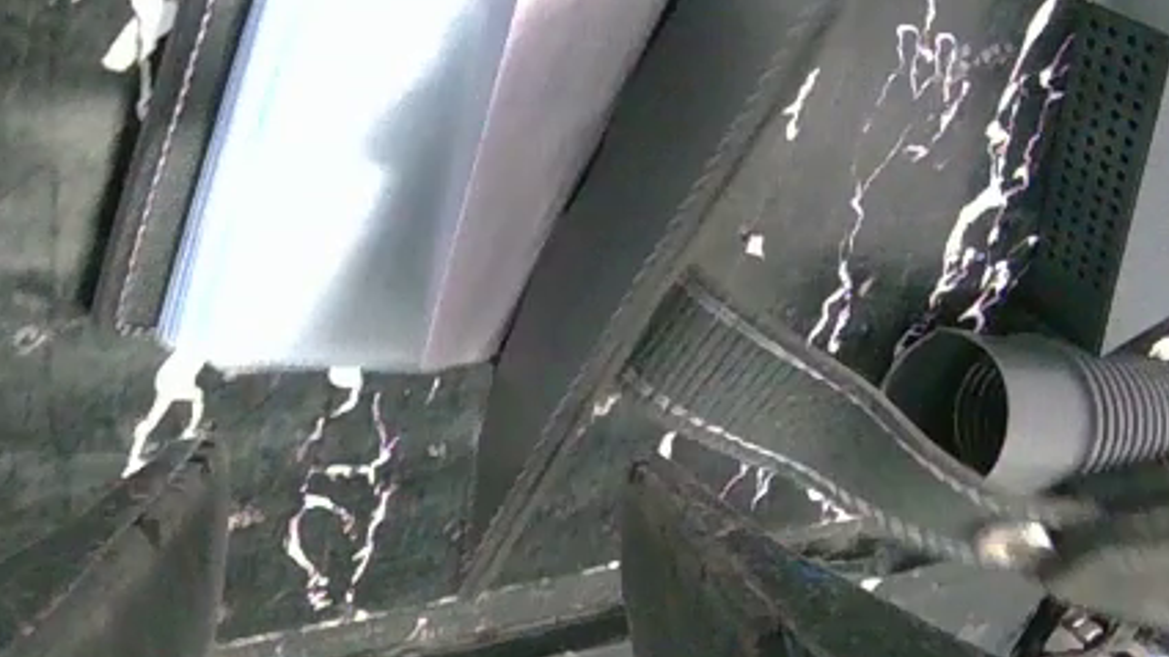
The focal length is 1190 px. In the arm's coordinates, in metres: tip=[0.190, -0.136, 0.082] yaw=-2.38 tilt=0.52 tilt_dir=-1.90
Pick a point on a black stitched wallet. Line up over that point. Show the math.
Black stitched wallet: at (727, 56)
Where the gripper would land: (229, 209)
Gap right in the picture ~ 0.081 m
Gap up in the picture ~ 0.021 m
Picture right, in the arm's axes = (cos(yaw), sin(yaw)) = (cos(-2.38), sin(-2.38)) = (-0.724, -0.690)
Picture up, in the arm's axes = (-sin(yaw), cos(yaw)) = (0.690, -0.724)
Move = gap right * picture right + gap up * picture up = 0.081 * (-0.724, -0.690) + 0.021 * (0.690, -0.724) = (-0.044, -0.071) m
New position = tip + move = (0.190, -0.136) + (-0.044, -0.071) = (0.146, -0.207) m
Length of the move = sqrt((-0.044)**2 + (-0.071)**2) = 0.084 m
Lined up to begin with (within 0.02 m)? 0.084 >= 0.02, so no
